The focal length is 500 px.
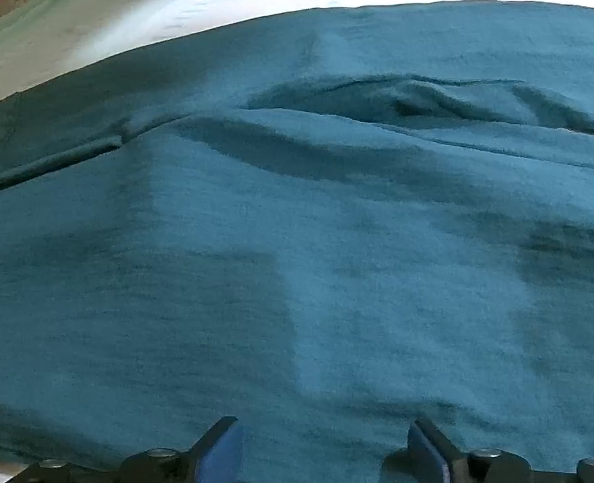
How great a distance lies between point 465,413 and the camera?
16.7cm

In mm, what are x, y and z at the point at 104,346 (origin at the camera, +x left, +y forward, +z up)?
(82, 200, -42)

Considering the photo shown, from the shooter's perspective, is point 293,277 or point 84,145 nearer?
point 293,277

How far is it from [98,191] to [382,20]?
0.277m

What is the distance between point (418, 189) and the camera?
0.776 ft

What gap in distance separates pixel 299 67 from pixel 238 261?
0.190 meters

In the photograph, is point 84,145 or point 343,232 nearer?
point 343,232

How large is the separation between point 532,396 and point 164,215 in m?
0.181

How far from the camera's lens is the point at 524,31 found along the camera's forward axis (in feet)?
1.205

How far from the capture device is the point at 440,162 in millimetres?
243

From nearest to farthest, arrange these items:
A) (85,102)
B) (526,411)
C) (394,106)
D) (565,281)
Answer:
1. (526,411)
2. (565,281)
3. (394,106)
4. (85,102)

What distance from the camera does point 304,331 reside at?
0.640ft

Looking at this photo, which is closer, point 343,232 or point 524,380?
point 524,380

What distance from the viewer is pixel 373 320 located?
0.645 feet

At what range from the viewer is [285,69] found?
0.348 m

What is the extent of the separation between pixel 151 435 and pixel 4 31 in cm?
72.4

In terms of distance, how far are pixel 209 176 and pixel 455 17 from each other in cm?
28.4

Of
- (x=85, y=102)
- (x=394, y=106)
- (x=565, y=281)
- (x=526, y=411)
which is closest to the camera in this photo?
(x=526, y=411)

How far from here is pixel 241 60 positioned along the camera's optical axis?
366mm

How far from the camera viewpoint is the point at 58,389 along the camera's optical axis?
18.9 cm

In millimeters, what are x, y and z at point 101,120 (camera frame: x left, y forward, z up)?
(135, 327, 88)

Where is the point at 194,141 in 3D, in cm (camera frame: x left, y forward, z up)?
(5.6, 27.2, 5.6)

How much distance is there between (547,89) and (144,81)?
0.926 feet
